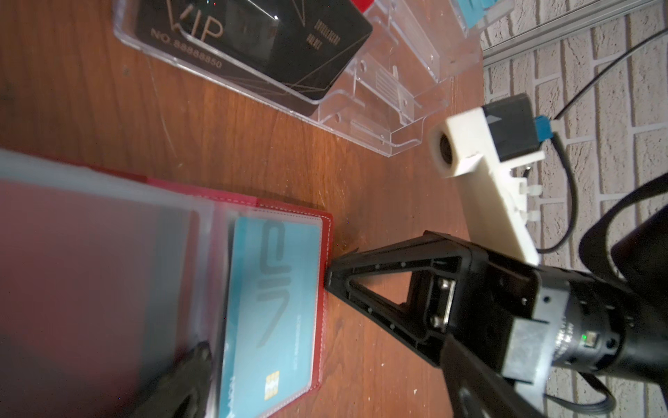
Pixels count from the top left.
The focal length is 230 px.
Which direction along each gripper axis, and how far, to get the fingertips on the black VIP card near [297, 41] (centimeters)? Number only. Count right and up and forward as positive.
[-1.2, 10.7, 6.5]

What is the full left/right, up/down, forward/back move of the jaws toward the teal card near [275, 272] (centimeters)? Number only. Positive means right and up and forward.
[-2.5, 1.3, 3.2]

